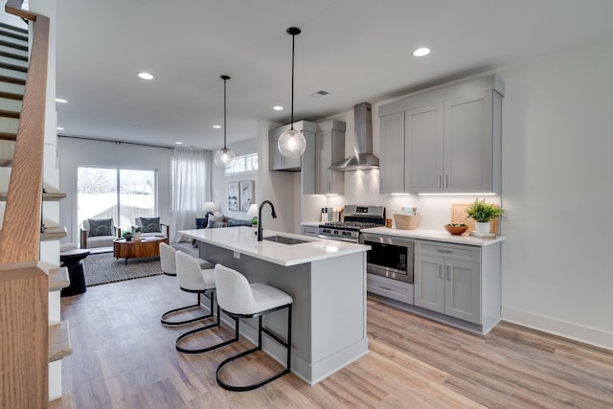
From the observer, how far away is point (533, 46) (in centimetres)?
283

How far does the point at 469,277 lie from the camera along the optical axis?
3025mm

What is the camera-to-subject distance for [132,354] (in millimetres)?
2617

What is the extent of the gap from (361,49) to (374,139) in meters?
1.80

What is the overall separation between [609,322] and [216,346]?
3532 millimetres

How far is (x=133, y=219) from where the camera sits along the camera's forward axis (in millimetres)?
8195

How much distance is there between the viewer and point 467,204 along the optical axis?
3.59m

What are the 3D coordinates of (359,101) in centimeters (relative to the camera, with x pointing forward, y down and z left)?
(446, -152, -78)

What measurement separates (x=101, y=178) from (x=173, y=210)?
6.29ft

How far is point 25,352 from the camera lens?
537mm

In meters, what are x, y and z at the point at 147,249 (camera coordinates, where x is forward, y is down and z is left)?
(6.00, 0.89, 3.16)

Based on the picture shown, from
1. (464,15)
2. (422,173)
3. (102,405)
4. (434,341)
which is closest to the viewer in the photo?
(102,405)

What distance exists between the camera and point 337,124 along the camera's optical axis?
16.0ft

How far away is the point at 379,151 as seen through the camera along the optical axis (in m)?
4.29

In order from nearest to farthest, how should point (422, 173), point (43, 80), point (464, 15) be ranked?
point (43, 80), point (464, 15), point (422, 173)

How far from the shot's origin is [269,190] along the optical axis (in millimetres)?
5629

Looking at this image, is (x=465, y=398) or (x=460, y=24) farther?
(x=460, y=24)

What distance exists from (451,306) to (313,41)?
9.76ft

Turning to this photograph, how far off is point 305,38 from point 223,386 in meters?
2.90

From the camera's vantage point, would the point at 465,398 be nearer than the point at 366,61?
Yes

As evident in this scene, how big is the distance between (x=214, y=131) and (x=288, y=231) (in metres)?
2.75

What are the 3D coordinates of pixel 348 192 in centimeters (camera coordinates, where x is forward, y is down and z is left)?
(500, -21, -69)
